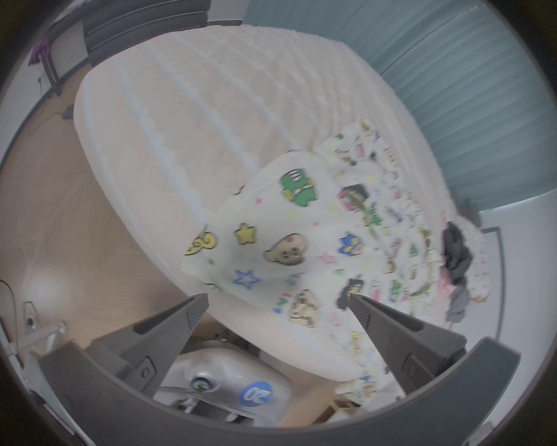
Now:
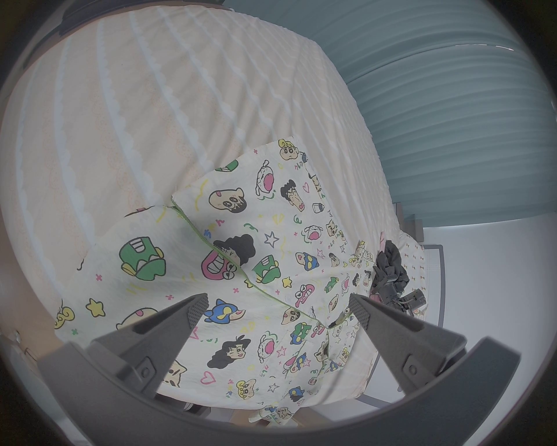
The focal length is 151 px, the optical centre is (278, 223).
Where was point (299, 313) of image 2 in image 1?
[394, 266]
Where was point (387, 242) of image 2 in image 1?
[449, 223]
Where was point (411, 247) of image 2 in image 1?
[470, 232]
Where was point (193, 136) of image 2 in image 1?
[309, 114]
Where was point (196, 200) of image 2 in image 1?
[327, 153]
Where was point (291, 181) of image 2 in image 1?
[373, 151]
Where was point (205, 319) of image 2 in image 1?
[338, 249]
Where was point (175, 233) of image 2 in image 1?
[321, 171]
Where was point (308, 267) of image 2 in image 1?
[397, 222]
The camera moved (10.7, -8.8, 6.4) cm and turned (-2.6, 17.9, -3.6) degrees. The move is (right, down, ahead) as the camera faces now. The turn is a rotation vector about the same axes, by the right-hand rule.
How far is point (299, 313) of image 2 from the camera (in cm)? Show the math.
Match in image 1: (394, 266)
Lens distortion: too large to triangulate
Depth by eye ~ 26.0 cm
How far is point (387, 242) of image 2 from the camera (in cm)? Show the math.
Match in image 1: (449, 223)
Lens distortion: too large to triangulate
Depth by eye ~ 76.1 cm
